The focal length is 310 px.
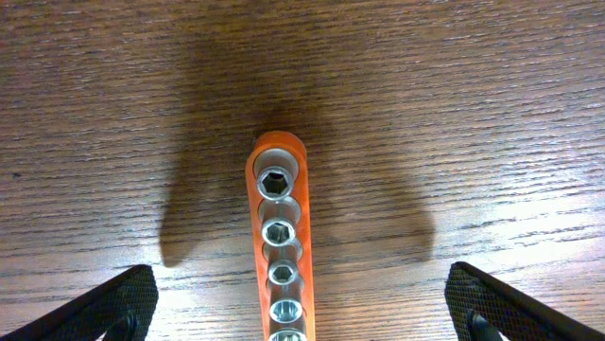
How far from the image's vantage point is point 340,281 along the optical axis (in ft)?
0.351

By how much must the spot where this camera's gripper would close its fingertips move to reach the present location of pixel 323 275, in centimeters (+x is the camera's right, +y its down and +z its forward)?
(0.8, 0.2, 1.1)

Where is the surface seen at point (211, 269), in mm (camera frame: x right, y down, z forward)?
(-31, 33, 104)

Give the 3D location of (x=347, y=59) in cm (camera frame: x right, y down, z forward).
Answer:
(1.1, -2.9, 8.0)

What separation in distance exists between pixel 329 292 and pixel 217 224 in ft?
0.152

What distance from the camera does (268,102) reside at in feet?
0.274

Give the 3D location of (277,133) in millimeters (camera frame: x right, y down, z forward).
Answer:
(-7, -10, 85)

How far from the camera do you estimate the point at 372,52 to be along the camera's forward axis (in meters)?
0.080

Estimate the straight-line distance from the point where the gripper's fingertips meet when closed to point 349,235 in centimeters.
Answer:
2.1

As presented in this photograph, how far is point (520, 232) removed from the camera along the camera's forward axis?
0.101 m

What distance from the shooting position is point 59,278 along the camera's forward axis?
10.5 centimetres

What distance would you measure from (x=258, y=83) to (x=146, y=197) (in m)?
0.049

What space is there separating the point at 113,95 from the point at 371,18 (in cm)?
7.1

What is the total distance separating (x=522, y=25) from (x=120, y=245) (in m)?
0.134

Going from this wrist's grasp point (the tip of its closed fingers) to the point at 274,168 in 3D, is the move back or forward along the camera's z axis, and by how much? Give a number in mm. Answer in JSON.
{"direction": "back", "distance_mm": 27}

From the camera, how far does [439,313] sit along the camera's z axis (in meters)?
0.113

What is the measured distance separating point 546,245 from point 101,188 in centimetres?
14.5

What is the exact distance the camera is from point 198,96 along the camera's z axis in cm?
8.3

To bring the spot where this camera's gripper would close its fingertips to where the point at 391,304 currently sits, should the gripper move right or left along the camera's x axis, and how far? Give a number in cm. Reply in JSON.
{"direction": "right", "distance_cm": 3.3}

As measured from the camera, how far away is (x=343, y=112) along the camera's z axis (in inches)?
3.36

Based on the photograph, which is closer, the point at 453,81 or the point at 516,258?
the point at 453,81

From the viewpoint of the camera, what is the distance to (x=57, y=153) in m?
0.088

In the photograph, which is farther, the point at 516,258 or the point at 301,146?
the point at 516,258
